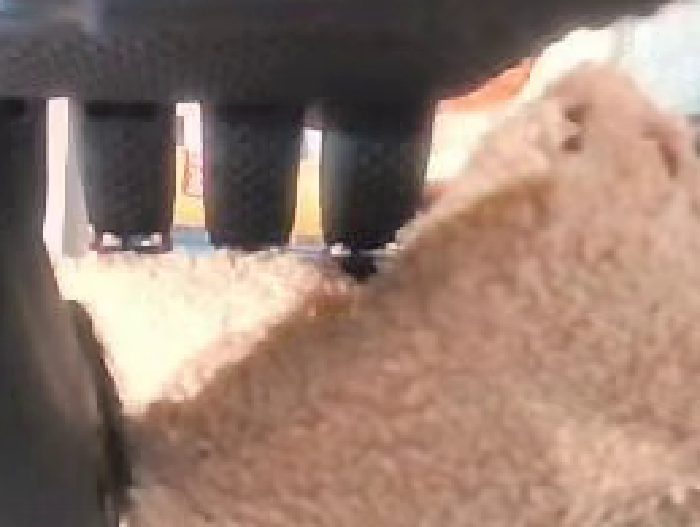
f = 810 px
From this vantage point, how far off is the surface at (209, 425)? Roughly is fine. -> approximately 11 cm
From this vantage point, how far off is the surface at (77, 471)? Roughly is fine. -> approximately 9 cm
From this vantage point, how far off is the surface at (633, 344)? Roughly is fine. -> approximately 12 cm
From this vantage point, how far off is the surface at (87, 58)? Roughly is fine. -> approximately 7 cm
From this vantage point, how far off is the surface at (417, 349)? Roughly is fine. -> approximately 11 cm
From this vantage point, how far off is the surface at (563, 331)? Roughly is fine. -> approximately 12 cm
